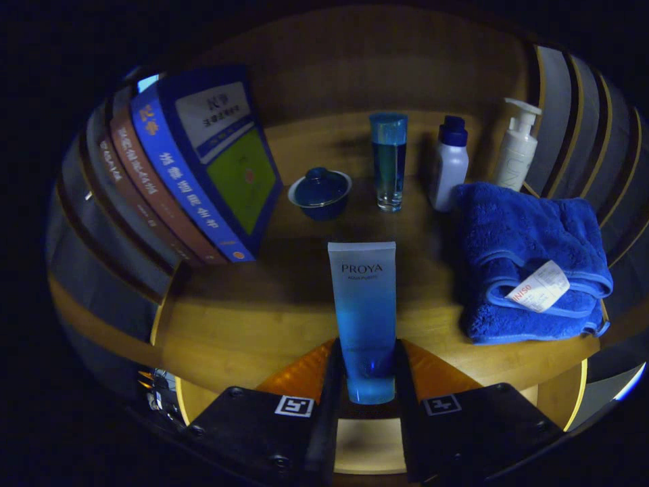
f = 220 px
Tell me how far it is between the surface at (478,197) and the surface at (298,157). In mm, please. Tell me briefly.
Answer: About 260 millimetres.
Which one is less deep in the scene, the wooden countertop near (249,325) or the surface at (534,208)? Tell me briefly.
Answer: Pretty sure it's the surface at (534,208).
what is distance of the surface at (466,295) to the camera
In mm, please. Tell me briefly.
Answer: 169 millimetres from the camera.
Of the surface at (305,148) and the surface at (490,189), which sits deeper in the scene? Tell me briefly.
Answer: The surface at (305,148) is the more distant one.
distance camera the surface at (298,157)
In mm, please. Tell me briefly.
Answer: The camera is 316 millimetres from the surface at (298,157).
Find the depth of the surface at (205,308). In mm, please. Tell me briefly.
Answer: Close to 229 millimetres.
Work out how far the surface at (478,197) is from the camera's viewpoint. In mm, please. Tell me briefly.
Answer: Approximately 150 millimetres.
